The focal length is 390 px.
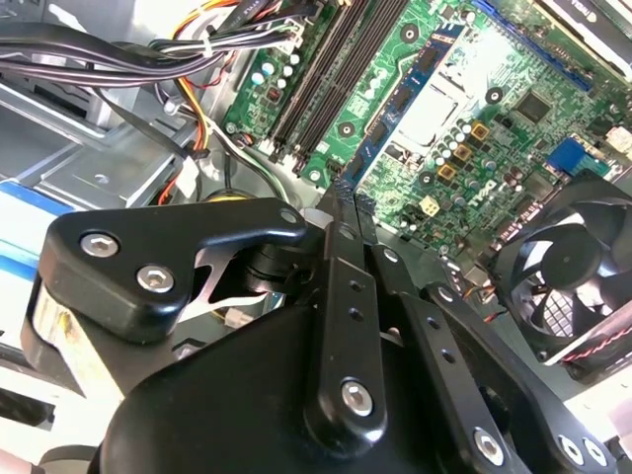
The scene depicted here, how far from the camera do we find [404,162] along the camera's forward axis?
0.295 m

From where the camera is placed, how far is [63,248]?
0.230 ft

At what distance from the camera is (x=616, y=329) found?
0.189 meters

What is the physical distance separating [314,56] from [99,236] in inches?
8.51

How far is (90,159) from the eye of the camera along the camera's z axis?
187mm

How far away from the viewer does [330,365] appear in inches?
2.63

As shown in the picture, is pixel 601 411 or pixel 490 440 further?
pixel 601 411

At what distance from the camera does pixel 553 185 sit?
0.991 feet

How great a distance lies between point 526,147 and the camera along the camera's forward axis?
0.956 feet

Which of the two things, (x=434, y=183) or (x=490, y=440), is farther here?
(x=434, y=183)

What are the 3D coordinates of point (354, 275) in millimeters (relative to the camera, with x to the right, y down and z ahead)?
(10, 10, 98)

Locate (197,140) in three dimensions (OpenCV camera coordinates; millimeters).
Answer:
(-78, -64, 264)

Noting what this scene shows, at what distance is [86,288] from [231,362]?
2.9 centimetres

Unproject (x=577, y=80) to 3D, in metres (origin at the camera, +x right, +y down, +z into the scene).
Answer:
(0.174, -0.102, 0.256)

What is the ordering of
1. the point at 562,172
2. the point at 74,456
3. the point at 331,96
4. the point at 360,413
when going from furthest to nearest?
the point at 74,456 > the point at 562,172 > the point at 331,96 > the point at 360,413

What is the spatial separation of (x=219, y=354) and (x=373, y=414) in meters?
0.028

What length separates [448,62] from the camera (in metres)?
0.261

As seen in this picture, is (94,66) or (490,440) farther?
(94,66)

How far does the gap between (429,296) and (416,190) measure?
8.26 inches

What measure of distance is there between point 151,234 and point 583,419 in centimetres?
24.1

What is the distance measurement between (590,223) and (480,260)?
0.086 metres

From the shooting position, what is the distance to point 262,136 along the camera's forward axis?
29.1 cm

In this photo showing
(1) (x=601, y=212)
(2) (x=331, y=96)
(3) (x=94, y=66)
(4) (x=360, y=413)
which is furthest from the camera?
(2) (x=331, y=96)
